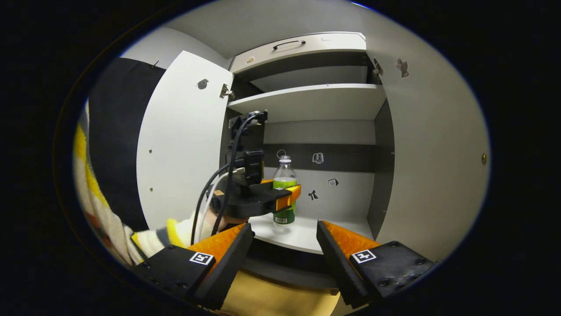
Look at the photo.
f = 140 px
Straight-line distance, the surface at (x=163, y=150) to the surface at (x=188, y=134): 8.5 cm.
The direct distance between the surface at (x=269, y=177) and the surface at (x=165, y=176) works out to 41.0 cm.
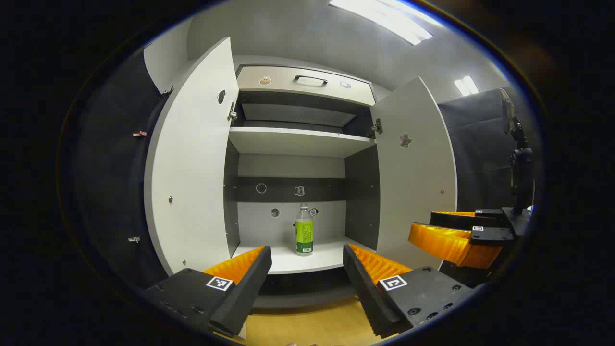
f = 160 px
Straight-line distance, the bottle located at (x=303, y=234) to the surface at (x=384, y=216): 27.1 cm.
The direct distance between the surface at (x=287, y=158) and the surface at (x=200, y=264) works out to 57.4 cm.
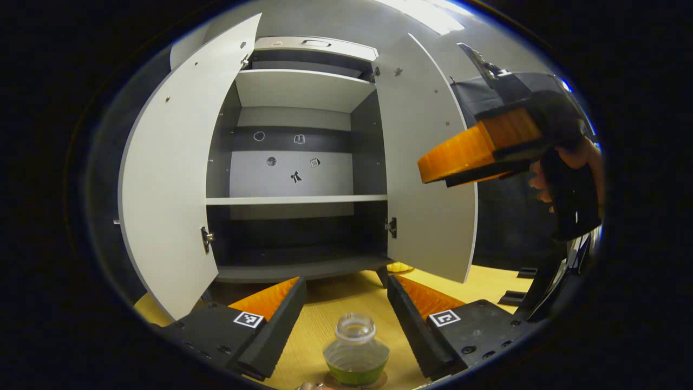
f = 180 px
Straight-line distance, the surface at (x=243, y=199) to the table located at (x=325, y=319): 39.5 cm.
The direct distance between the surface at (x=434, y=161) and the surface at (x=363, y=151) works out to 51.9 cm.
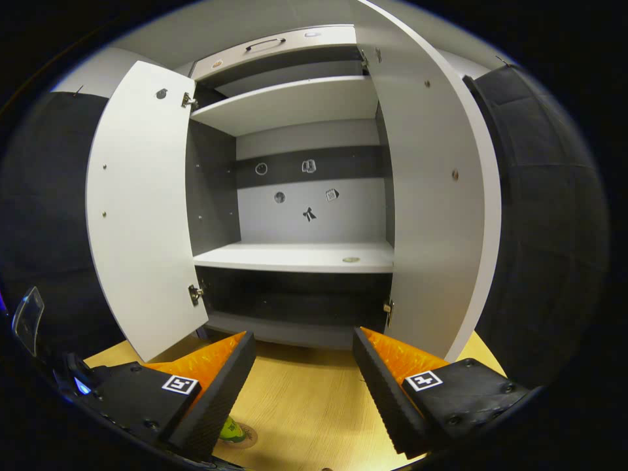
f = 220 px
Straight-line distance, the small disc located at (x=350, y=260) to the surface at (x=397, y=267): 10.7 cm.
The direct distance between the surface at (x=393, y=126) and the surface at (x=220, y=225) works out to 52.0 cm.
